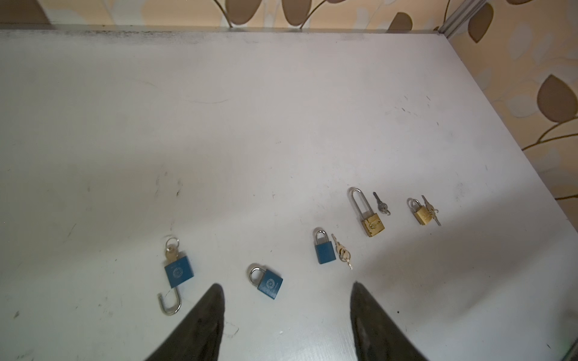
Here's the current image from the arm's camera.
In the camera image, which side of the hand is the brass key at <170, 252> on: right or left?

left

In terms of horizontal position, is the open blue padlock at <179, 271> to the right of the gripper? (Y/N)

N

